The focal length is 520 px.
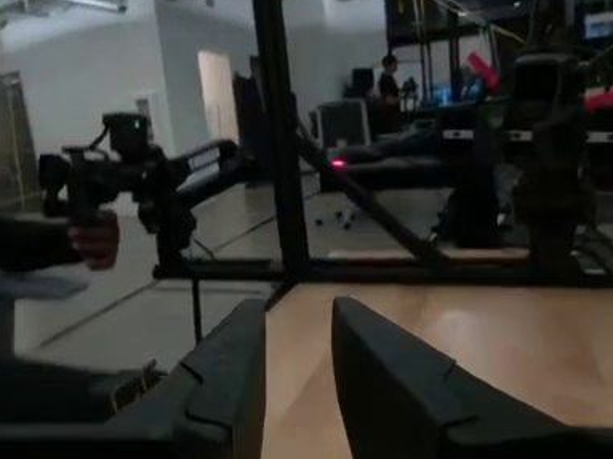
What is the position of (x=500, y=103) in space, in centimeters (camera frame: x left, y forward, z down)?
(-19.5, 55.2, -12.9)

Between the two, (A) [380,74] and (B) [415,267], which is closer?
(B) [415,267]

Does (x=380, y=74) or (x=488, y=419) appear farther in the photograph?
(x=380, y=74)

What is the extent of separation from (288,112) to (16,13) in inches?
195.73

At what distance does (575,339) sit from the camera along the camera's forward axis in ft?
1.778

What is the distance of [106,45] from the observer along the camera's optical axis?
467.8cm

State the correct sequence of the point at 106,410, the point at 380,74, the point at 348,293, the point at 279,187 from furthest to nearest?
1. the point at 380,74
2. the point at 279,187
3. the point at 348,293
4. the point at 106,410

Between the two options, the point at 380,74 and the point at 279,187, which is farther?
the point at 380,74

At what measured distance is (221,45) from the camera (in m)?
4.922

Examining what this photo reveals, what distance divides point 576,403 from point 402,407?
43.4 centimetres

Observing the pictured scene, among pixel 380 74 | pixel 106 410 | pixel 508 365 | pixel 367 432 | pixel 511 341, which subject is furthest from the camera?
pixel 380 74

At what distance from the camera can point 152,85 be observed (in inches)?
187.01

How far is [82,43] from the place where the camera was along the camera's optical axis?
183.07 inches

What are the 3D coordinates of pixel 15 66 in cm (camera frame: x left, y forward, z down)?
(273.1, 457.9, -153.3)

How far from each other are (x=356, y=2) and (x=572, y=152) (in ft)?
13.723

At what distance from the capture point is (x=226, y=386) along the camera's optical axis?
0.220 feet

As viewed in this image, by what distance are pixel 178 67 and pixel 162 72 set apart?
6.29 inches

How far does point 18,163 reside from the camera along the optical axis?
4576 mm

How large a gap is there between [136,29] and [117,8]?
262 mm

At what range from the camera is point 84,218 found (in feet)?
2.203

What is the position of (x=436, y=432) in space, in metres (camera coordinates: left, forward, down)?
(-0.015, 0.062, 0.024)

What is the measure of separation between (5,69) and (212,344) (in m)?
5.502

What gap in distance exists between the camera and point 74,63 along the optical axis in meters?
4.656
